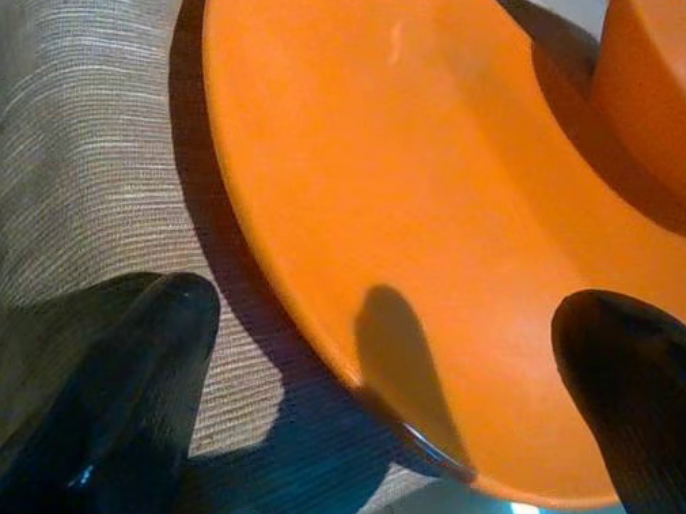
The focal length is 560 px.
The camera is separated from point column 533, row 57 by 25.5 centimetres.
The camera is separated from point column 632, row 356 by 8.0 centimetres.
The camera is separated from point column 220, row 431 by 10.2 centimetres.
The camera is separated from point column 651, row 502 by 7.4 centimetres.
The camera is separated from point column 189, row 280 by 9.5 centimetres.
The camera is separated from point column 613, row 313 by 8.8 centimetres.
